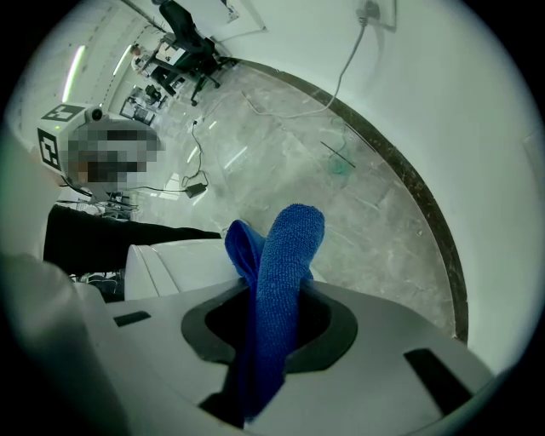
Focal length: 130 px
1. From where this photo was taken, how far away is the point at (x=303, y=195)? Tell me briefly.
46.8 cm from the camera.
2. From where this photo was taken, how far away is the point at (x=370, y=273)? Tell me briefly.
33.7 cm from the camera.
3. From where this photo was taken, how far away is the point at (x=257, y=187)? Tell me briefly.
56.5 cm from the camera.
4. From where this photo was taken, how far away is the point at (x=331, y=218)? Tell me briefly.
41.5 cm from the camera.
